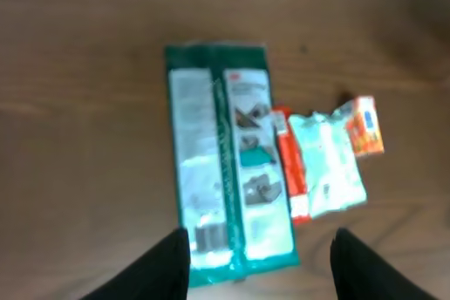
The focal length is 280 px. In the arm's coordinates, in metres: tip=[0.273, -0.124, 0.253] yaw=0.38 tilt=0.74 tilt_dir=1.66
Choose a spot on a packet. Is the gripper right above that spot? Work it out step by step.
Packet: pixel (232, 194)
Going straight down, the gripper lands at: (202, 222)
Error right in the picture ~ 0.034 m
Error up in the picture ~ 0.033 m
Picture right, in the arm's axes = (cos(yaw), sin(yaw)) = (cos(0.38), sin(0.38)) = (0.929, 0.371)
Picture up, in the arm's axes = (-sin(yaw), cos(yaw)) = (-0.371, 0.929)
Move = error right * picture right + error up * picture up = 0.034 * (0.929, 0.371) + 0.033 * (-0.371, 0.929) = (0.019, 0.043) m
New position = tip + move = (0.273, -0.124) + (0.019, 0.043) = (0.292, -0.081) m
Distance to move = sqrt(0.019**2 + 0.043**2) = 0.047 m
Lined up (within 0.02 m)? 0.047 >= 0.02, so no
